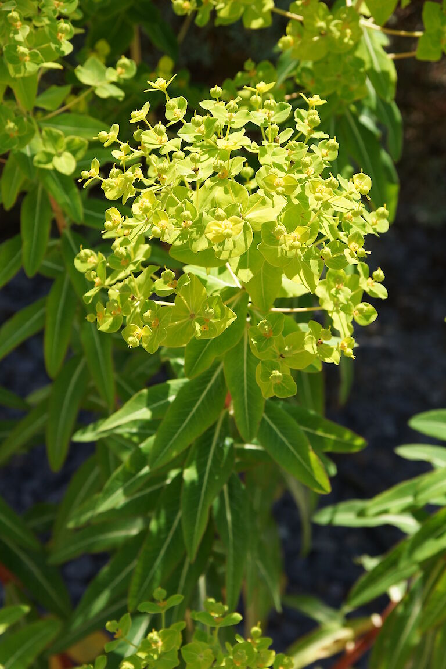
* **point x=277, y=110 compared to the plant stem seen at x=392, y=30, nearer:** point x=277, y=110
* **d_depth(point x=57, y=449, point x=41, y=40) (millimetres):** 147
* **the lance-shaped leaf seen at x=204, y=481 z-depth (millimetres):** 580
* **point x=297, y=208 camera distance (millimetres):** 478
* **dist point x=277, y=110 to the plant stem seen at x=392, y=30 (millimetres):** 156
